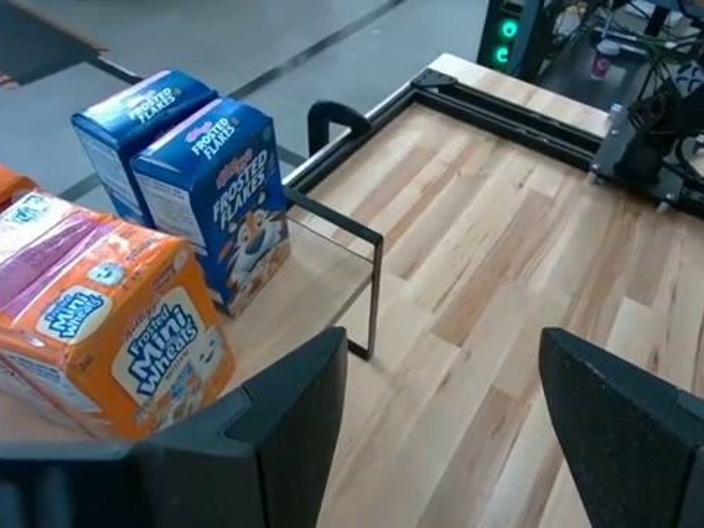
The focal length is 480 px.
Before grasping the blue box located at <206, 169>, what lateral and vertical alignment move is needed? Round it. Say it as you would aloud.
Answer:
Left: eleven centimetres and up: two centimetres
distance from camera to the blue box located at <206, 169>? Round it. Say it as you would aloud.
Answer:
Twenty-five centimetres
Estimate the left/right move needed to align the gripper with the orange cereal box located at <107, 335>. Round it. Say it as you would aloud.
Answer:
Left: thirteen centimetres
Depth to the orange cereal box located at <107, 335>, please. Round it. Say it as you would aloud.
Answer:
Nineteen centimetres
